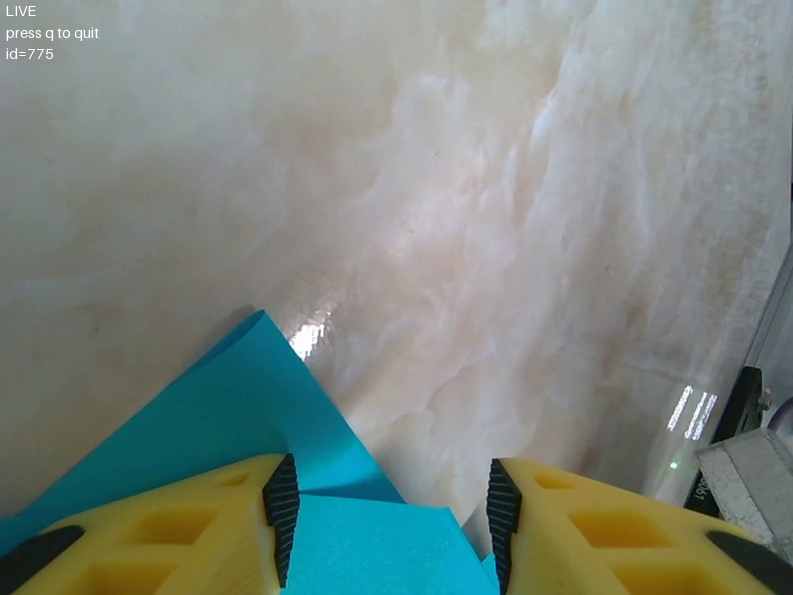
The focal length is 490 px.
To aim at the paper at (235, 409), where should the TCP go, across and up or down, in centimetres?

Move 2.7 cm to the left and 1.8 cm up.

